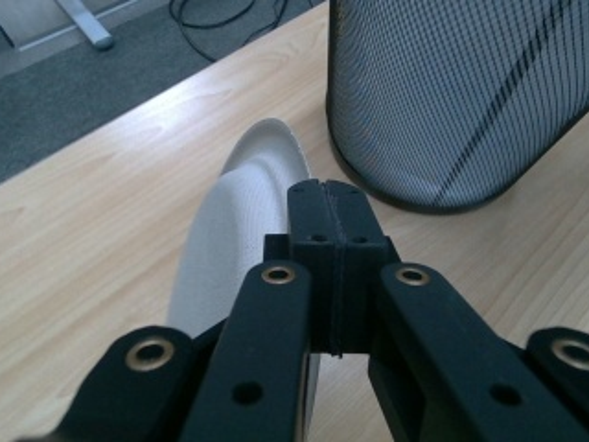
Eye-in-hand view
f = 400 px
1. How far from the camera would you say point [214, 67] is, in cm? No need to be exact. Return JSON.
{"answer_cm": 44}
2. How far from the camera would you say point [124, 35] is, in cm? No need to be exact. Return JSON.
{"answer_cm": 146}
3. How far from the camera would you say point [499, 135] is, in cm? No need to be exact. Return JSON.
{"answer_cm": 25}
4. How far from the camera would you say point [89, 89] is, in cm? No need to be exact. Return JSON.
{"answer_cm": 133}
